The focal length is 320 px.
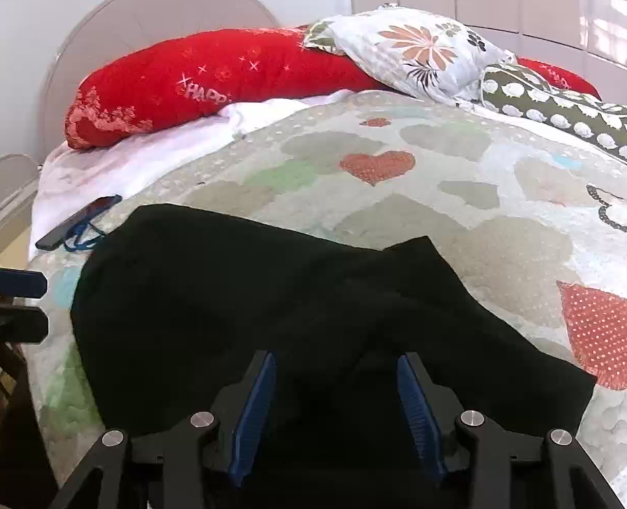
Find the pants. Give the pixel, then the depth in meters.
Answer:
(233, 302), 0.195 meters

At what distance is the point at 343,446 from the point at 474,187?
27.8 cm

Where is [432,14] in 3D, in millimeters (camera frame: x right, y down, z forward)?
(305, -660, 630)

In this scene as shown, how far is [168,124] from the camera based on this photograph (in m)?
0.733

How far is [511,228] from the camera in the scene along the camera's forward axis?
0.234 metres

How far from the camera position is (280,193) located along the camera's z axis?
0.329 meters

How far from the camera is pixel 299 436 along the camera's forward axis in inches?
4.81

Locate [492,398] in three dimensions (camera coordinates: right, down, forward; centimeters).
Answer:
(8.1, 6.5, 11.7)

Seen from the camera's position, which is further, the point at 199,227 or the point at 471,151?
the point at 471,151

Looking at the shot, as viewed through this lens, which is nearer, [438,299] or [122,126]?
[438,299]

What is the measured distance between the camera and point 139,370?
0.164 meters

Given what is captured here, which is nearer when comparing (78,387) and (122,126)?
(78,387)

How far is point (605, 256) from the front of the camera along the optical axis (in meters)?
0.183

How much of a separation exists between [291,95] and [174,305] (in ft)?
2.147

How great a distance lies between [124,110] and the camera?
0.667 m

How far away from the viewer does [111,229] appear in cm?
34.6

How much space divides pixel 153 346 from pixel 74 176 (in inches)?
28.79

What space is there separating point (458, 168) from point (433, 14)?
25.92 inches
